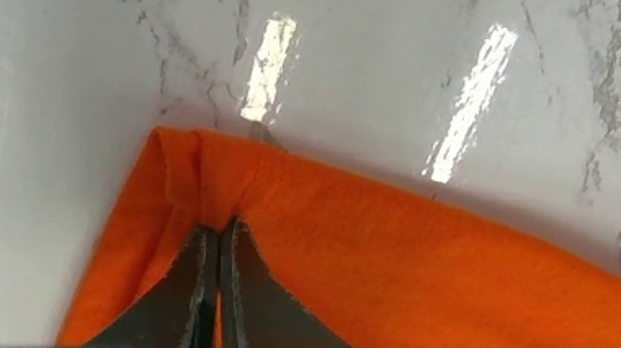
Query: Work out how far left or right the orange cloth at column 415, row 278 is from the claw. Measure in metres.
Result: Best guess: 0.054 metres right.
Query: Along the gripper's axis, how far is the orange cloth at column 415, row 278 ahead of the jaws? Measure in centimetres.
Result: Still 0.6 centimetres.
